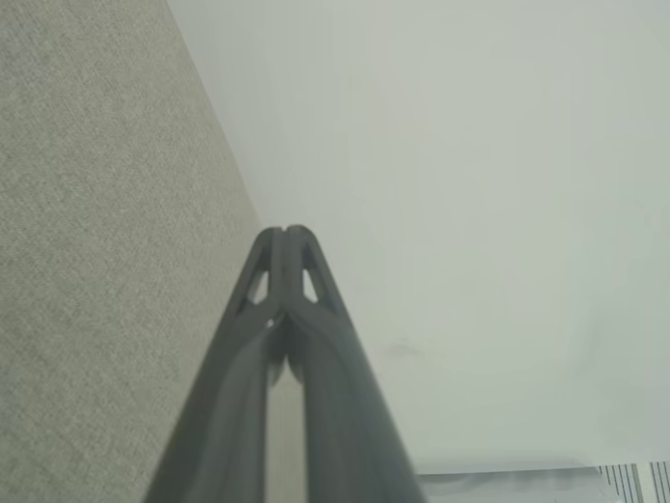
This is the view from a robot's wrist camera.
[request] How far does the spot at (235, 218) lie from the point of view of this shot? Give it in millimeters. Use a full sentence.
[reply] From where the picture was taken, the spot at (235, 218) is about 360 mm away.
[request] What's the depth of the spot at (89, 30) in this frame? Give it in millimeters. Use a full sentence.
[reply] The camera sees the spot at (89, 30) at a depth of 214 mm.
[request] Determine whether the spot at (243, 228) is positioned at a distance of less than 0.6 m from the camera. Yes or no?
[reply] yes
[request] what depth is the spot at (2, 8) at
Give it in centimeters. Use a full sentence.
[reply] From the viewpoint of this photo, the spot at (2, 8) is 16.4 cm away.
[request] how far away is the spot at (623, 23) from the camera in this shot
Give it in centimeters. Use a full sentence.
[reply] From the lens, the spot at (623, 23) is about 47.2 cm away.
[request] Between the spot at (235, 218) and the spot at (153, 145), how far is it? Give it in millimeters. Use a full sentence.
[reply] A string stretched from the spot at (153, 145) to the spot at (235, 218) would measure 111 mm.
